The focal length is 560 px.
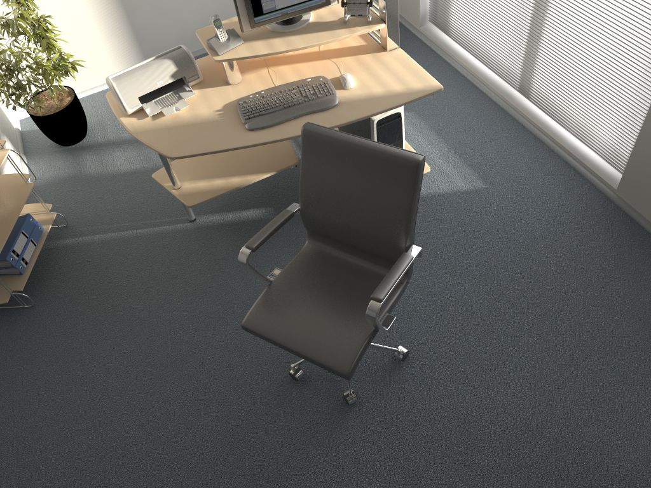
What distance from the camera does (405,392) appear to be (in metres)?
2.51

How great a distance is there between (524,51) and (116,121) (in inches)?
110

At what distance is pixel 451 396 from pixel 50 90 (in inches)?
116

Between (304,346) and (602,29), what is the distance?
212cm

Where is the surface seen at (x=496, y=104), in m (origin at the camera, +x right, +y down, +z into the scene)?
(1.11, -0.91, 3.66)

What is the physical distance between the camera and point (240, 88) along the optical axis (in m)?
2.85

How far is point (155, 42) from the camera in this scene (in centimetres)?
427

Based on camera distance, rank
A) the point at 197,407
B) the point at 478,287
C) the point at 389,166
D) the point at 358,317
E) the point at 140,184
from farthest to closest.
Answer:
the point at 140,184
the point at 478,287
the point at 197,407
the point at 358,317
the point at 389,166

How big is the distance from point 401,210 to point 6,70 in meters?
2.73

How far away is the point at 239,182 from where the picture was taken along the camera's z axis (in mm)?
3076

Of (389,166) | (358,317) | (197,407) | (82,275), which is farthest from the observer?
(82,275)

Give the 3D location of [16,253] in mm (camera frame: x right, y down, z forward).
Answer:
(-1643, 49, 3001)

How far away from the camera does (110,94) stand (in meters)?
2.95

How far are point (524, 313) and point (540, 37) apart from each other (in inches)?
62.8

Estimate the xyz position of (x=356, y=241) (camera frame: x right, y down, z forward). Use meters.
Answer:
(0.13, -0.01, 2.25)

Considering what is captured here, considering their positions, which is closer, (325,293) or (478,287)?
(325,293)

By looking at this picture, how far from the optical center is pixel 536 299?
272 centimetres

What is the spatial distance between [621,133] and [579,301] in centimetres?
93

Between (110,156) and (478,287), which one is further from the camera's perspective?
(110,156)

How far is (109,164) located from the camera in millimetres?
3740

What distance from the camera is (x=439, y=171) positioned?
3344mm

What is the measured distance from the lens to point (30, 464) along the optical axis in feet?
8.21

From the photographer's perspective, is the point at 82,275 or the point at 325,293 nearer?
the point at 325,293
